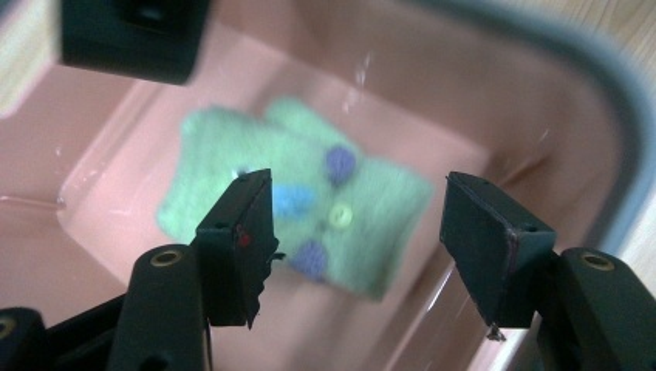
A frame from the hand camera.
Input: How far is the small purple button seen at column 341, row 158 from where the picture was taken? Roughly is fine.
Output: The small purple button seen at column 341, row 158 sits about 15 centimeters away.
Input: How long is the small purple button seen at column 341, row 158 in reality? Roughly is fine.
Output: It's 2 centimeters long.
